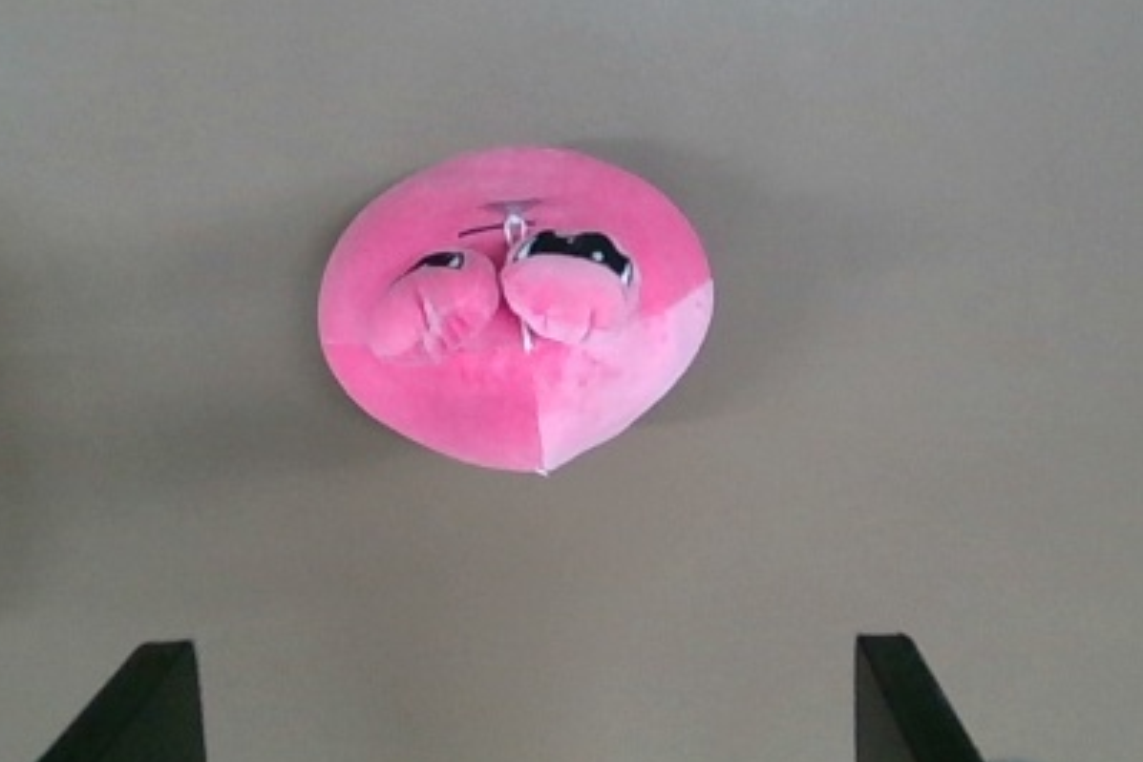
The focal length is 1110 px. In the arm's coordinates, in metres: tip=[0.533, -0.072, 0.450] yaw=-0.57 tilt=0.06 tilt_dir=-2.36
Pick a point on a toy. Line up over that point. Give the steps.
Toy: at (517, 296)
Spot straight below the gripper: (577, 284)
Error right in the picture ≈ -0.023 m
Error up in the picture ≈ -0.004 m
Picture right, in the arm's axes = (cos(yaw), sin(yaw)) = (cos(-0.57), sin(-0.57)) = (0.842, -0.540)
Picture up, in the arm's axes = (-sin(yaw), cos(yaw)) = (0.540, 0.842)
Move = error right × picture right + error up × picture up = -0.023 × (0.842, -0.540) + (-0.004) × (0.540, 0.842) = (-0.022, 0.009) m
Goal = tip + move = (0.533, -0.072) + (-0.022, 0.009) = (0.511, -0.063) m
Distance to move = √((-0.022)² + 0.009²) = 0.024 m
Lined up to begin with (within 0.02 m)? 0.024 ≥ 0.02, so no
